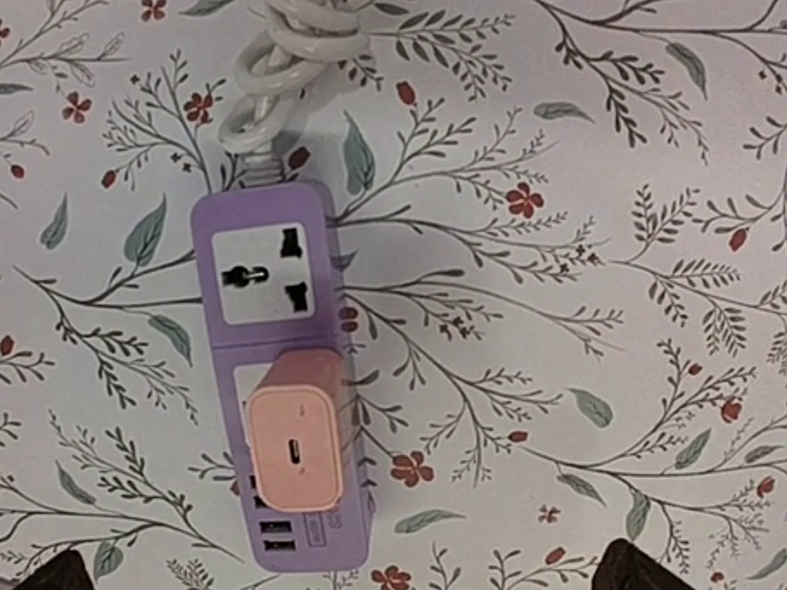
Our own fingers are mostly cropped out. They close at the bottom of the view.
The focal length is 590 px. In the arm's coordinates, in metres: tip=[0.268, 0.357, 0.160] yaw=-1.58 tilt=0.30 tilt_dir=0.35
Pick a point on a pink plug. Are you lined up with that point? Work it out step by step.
Pink plug: pixel (293, 407)
Spot straight below the gripper: (379, 356)
Error right in the picture: about -0.023 m
Error up in the picture: about 0.005 m (as if seen from straight overhead; perspective puts the point's pixel below the landing spot)
Picture right, in the arm's axes = (cos(yaw), sin(yaw)) = (cos(-1.58), sin(-1.58)) = (-0.009, -1.000)
Picture up, in the arm's axes = (-sin(yaw), cos(yaw)) = (1.000, -0.009)
Move = error right * picture right + error up * picture up = -0.023 * (-0.009, -1.000) + 0.005 * (1.000, -0.009) = (0.005, 0.023) m
New position = tip + move = (0.268, 0.357) + (0.005, 0.023) = (0.273, 0.380) m
Distance to move = sqrt(0.005^2 + 0.023^2) = 0.024 m
Lined up (within 0.02 m)? 0.024 >= 0.02, so no
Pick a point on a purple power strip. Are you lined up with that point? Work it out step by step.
Purple power strip: pixel (270, 303)
Spot straight below the gripper: (379, 356)
Error right in the picture: about -0.038 m
Error up in the picture: about 0.029 m
Picture right, in the arm's axes = (cos(yaw), sin(yaw)) = (cos(-1.58), sin(-1.58)) = (-0.009, -1.000)
Picture up, in the arm's axes = (-sin(yaw), cos(yaw)) = (1.000, -0.009)
Move = error right * picture right + error up * picture up = -0.038 * (-0.009, -1.000) + 0.029 * (1.000, -0.009) = (0.029, 0.038) m
New position = tip + move = (0.268, 0.357) + (0.029, 0.038) = (0.297, 0.395) m
Distance to move = sqrt(0.029^2 + 0.038^2) = 0.048 m
Lined up (within 0.02 m)? 0.048 >= 0.02, so no
